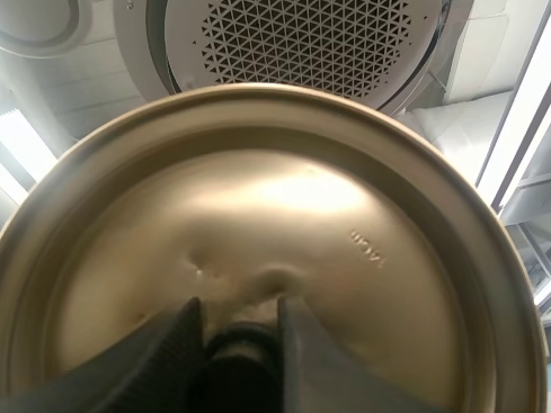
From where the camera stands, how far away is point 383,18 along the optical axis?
0.972 meters

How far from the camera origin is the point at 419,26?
1015 millimetres

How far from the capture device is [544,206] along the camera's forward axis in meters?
1.952

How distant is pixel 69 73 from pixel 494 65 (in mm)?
1573

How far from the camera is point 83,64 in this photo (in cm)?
153.0

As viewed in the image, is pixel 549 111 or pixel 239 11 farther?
pixel 549 111

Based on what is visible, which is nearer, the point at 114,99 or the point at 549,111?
the point at 549,111

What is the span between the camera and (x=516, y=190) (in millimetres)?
1793

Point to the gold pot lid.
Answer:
(370, 221)

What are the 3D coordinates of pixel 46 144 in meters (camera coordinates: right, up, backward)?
(-0.708, 0.192, -1.369)

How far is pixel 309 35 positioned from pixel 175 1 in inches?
11.46

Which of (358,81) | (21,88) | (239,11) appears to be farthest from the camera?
(21,88)

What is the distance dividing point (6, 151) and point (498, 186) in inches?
63.48

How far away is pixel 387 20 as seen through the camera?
0.977 meters

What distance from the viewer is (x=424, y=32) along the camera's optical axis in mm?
1029

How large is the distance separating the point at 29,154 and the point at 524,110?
149.6 cm

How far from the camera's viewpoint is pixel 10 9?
3.176ft

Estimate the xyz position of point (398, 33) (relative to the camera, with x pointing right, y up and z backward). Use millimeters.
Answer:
(287, 406, -1012)
